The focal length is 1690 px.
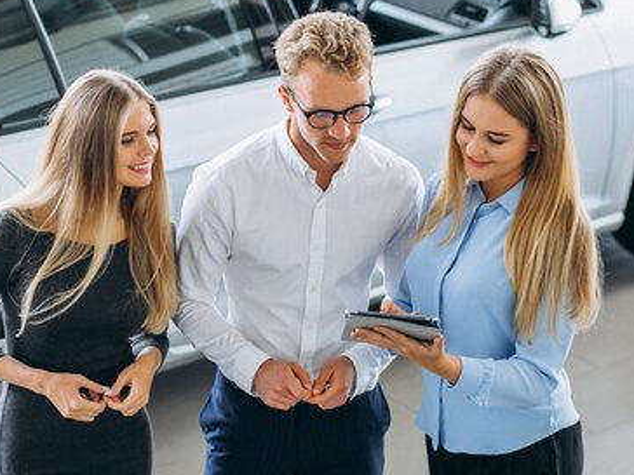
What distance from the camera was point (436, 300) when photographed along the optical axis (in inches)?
139

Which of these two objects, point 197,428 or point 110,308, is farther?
point 197,428

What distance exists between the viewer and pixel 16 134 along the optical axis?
15.7 ft

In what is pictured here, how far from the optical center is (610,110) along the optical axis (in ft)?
19.5

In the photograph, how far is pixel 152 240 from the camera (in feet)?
11.3

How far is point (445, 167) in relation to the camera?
356cm

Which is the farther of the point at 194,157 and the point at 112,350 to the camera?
the point at 194,157

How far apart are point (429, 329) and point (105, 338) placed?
68cm

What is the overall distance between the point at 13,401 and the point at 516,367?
1028 millimetres

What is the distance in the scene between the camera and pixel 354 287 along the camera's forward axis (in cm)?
366

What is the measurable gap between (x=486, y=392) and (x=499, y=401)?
0.04 metres

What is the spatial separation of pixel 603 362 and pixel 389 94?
1268 millimetres

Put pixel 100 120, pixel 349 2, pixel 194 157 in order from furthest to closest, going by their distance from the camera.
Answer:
pixel 349 2 > pixel 194 157 > pixel 100 120

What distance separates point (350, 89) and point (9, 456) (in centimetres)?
103

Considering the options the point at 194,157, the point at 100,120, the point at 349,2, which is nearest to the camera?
the point at 100,120

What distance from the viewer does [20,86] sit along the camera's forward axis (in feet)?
15.8

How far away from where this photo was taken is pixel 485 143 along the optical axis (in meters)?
3.41

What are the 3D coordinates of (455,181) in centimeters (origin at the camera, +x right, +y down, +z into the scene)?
(29, -12, 354)

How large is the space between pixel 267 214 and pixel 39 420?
636 millimetres

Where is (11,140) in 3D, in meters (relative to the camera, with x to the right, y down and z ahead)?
(-0.87, -0.28, 4.77)

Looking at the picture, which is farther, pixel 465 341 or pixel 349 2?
pixel 349 2

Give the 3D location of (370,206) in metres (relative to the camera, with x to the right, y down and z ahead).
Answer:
(0.11, -0.07, 3.60)

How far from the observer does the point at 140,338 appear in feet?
11.8
